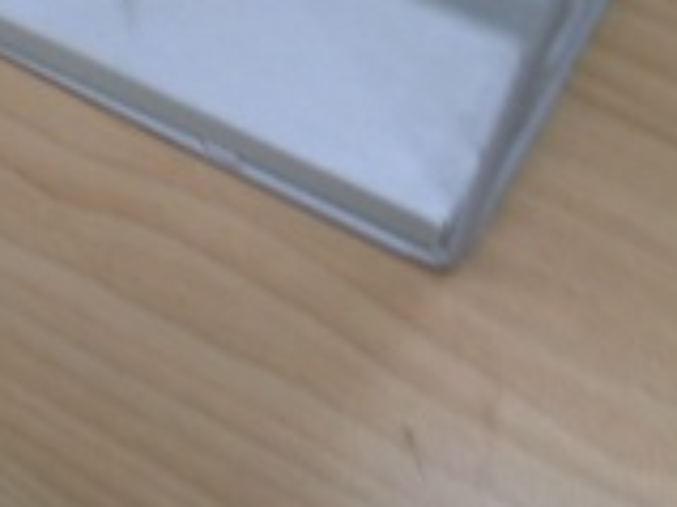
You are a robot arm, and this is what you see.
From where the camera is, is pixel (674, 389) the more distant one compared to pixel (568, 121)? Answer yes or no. no
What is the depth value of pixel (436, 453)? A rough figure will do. Somewhere near 8 in.
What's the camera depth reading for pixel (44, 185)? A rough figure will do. 8 in from the camera.
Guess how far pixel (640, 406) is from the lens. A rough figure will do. That's 8 in.
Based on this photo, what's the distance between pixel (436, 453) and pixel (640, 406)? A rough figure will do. Straight line: 2 in.
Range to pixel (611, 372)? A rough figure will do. 8 in.
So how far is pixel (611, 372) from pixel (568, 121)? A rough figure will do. approx 3 in
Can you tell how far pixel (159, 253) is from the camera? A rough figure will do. Maybe 8 in.
